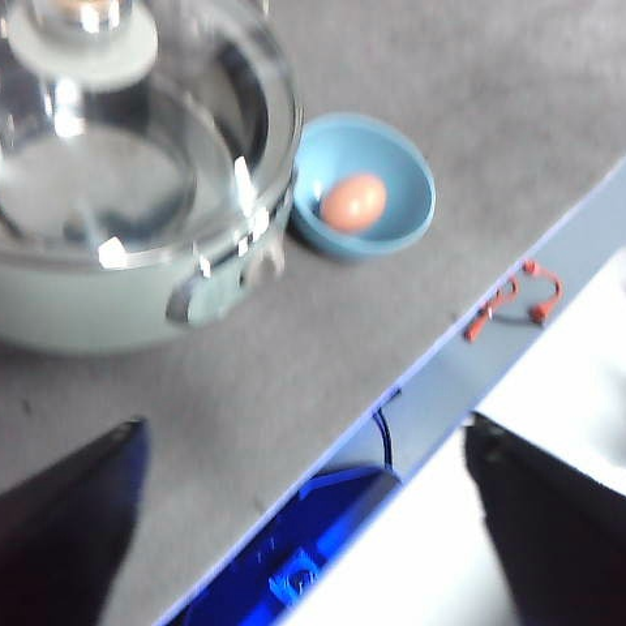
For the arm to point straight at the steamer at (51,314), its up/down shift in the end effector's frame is 3.6 centimeters down.
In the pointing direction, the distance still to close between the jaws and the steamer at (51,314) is 17.2 centimeters.
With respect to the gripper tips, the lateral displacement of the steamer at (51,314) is 13.2 centimeters to the left.
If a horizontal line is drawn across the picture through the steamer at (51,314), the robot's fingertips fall below it.
